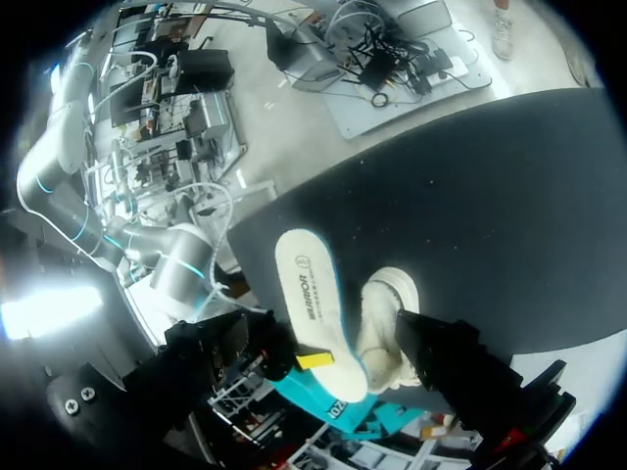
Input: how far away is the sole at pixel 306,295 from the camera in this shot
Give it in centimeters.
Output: 19.5
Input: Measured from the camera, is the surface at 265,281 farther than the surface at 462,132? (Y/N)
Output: Y
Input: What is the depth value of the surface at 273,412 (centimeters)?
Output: 302.0
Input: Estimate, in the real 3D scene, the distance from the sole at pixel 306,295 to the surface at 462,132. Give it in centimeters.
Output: 24.4
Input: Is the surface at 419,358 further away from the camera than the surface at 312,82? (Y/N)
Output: N
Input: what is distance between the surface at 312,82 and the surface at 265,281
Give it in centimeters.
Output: 87.2
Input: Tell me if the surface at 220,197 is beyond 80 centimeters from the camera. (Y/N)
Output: Y
